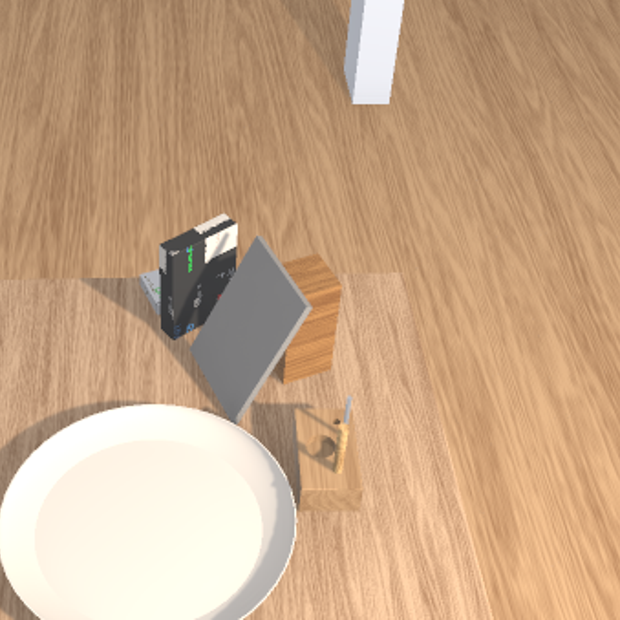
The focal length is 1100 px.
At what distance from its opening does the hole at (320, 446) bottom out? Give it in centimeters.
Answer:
1.0 cm
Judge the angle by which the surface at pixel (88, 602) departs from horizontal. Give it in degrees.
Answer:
0°
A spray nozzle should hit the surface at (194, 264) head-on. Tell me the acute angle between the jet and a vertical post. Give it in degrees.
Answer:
90°
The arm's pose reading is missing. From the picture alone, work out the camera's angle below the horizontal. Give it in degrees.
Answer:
43°
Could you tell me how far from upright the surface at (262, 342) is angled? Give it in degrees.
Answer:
28°
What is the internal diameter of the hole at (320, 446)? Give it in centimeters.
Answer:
2.9 cm
